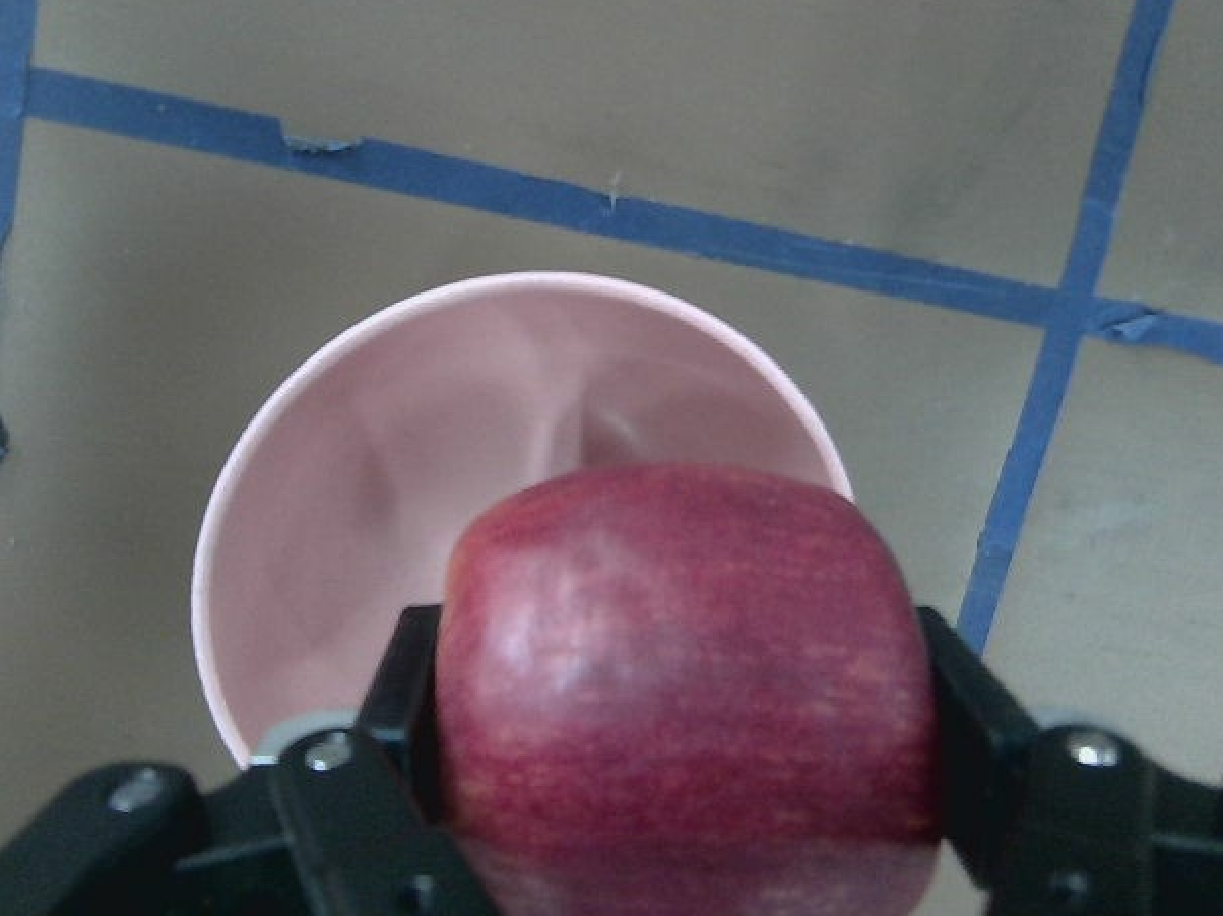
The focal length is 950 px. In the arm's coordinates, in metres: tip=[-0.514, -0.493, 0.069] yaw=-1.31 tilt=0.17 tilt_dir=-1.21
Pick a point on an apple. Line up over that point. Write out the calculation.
Apple: pixel (685, 707)
Going straight down, the gripper lands at: (668, 655)
Offset right in the picture: about -0.007 m
Offset up in the picture: about 0.011 m, after correcting for the viewing angle (in raw pixels, the point is below the landing spot)
Picture right, in the arm's axes = (cos(yaw), sin(yaw)) = (cos(-1.31), sin(-1.31)) = (0.258, -0.966)
Picture up, in the arm's axes = (-sin(yaw), cos(yaw)) = (0.966, 0.258)
Move = offset right * picture right + offset up * picture up = -0.007 * (0.258, -0.966) + 0.011 * (0.966, 0.258) = (0.009, 0.010) m
Target = tip + move = (-0.514, -0.493) + (0.009, 0.010) = (-0.505, -0.483) m
Length of the move = sqrt(0.009^2 + 0.010^2) = 0.013 m
Lined up before the move (within 0.02 m)? 0.013 < 0.02, so yes
